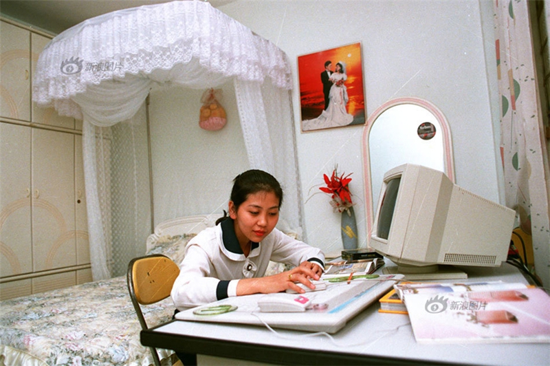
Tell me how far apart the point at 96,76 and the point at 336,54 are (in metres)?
1.60

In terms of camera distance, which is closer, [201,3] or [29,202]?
[201,3]

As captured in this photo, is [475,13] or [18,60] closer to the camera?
[475,13]

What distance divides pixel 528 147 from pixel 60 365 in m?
1.85

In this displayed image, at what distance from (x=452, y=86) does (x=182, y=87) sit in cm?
215

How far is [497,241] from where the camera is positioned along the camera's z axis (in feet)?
3.96

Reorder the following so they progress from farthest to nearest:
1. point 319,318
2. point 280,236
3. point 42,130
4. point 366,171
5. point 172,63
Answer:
point 42,130 > point 366,171 > point 172,63 > point 280,236 > point 319,318

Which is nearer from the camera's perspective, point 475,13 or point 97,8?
point 475,13

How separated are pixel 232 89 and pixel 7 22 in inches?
70.7

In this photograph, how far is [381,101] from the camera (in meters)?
2.54

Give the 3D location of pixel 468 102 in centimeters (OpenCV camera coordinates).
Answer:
(120, -50, 231)

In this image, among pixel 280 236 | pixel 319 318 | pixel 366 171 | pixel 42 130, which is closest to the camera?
pixel 319 318

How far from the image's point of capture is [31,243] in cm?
291

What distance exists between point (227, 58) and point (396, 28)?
1.18 metres

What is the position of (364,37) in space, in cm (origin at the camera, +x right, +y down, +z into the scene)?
(62, -101, 259)

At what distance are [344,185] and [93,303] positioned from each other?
1665 millimetres

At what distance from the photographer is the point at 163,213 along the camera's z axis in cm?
332

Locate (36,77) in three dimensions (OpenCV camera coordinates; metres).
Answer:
(-1.63, -0.72, 2.54)

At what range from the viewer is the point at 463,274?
1.19 metres

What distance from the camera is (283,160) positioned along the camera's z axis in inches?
106

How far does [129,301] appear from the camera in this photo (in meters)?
2.05

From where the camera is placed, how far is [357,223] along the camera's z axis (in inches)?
100

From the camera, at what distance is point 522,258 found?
5.35 ft
